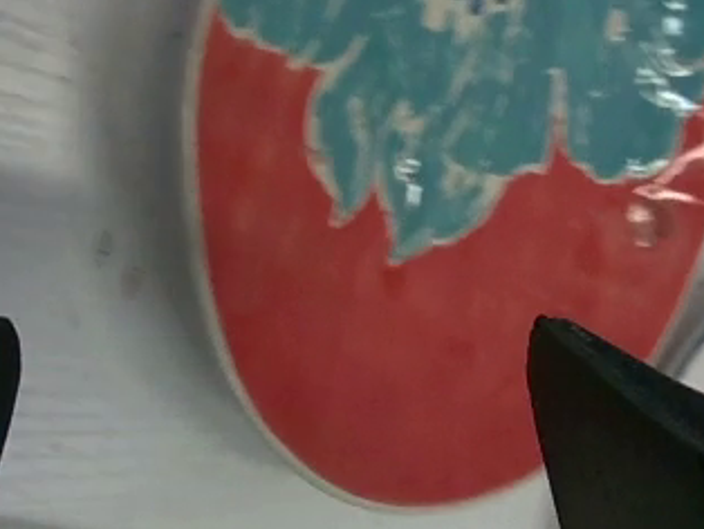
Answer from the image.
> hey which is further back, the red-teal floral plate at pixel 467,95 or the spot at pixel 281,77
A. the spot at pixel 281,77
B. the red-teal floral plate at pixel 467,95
B
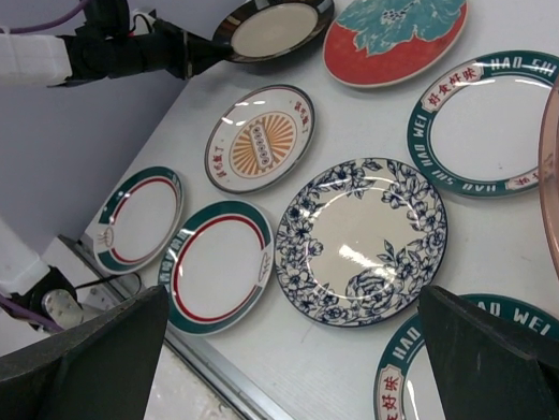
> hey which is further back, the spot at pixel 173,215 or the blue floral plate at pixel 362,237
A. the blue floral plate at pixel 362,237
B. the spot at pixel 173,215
B
